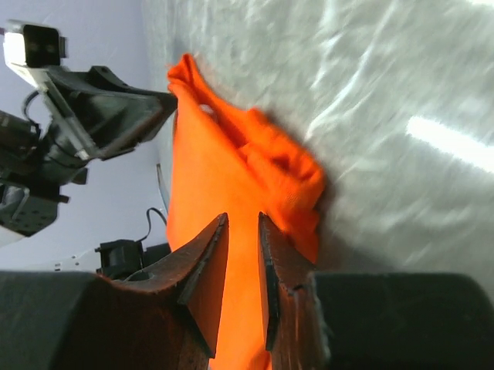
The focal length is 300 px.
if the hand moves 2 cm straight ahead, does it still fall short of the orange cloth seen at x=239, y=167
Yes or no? Yes
